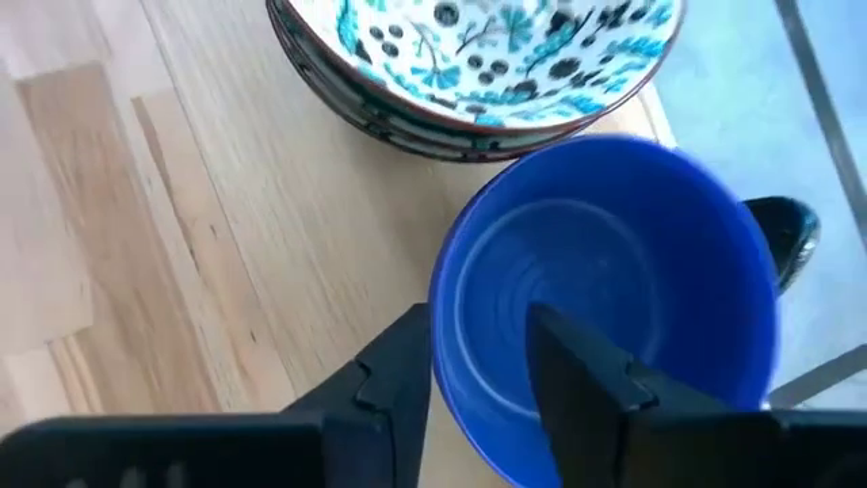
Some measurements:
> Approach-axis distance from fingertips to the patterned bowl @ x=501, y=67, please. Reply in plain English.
The patterned bowl @ x=501, y=67 is 7.1 centimetres ahead.
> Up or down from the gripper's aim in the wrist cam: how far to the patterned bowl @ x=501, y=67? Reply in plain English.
Around 6.0 centimetres up, I think.
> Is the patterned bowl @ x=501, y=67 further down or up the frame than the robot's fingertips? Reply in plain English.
The patterned bowl @ x=501, y=67 is further up in the frame.
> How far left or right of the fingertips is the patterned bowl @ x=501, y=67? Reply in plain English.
Roughly 1.1 centimetres to the right for the patterned bowl @ x=501, y=67.
